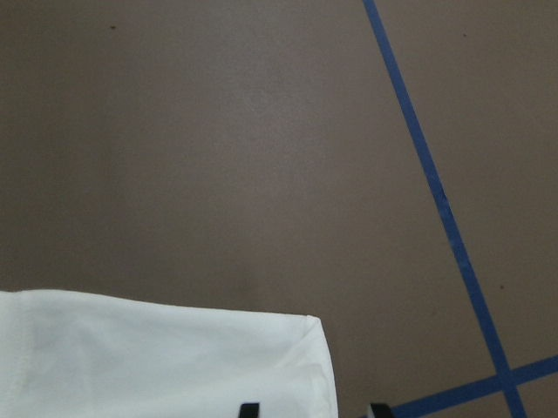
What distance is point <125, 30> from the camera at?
31.8 cm
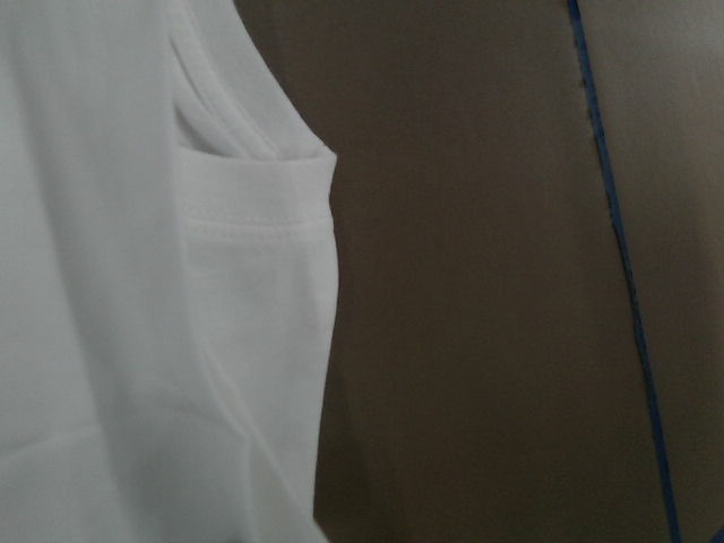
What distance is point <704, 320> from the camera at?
34.0 cm
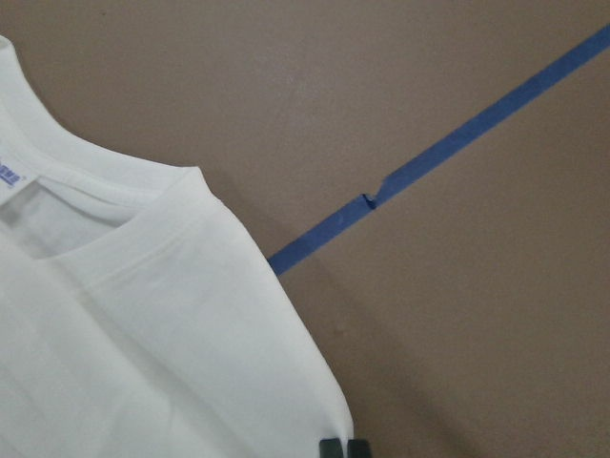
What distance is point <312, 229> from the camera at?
20.7 cm
